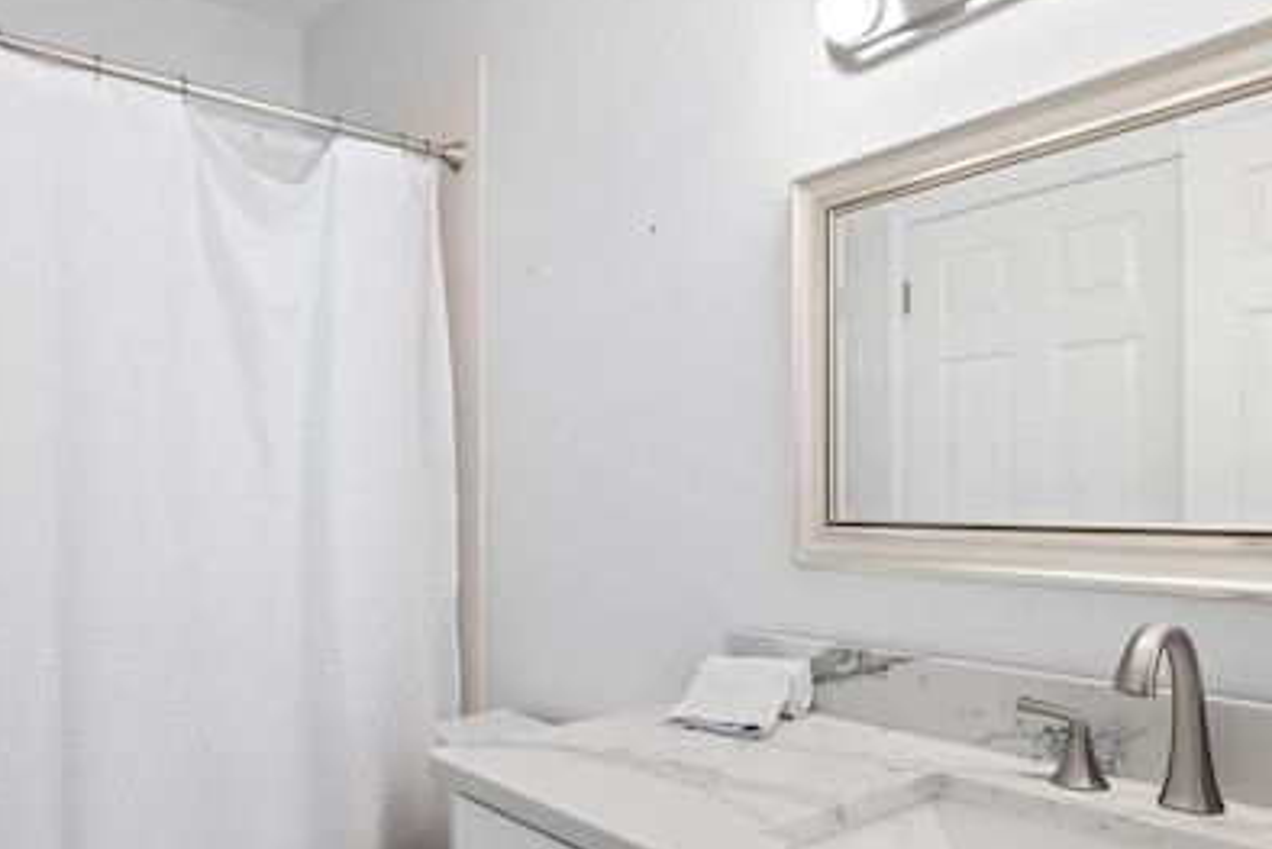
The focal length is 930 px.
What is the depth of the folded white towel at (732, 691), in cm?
123.7
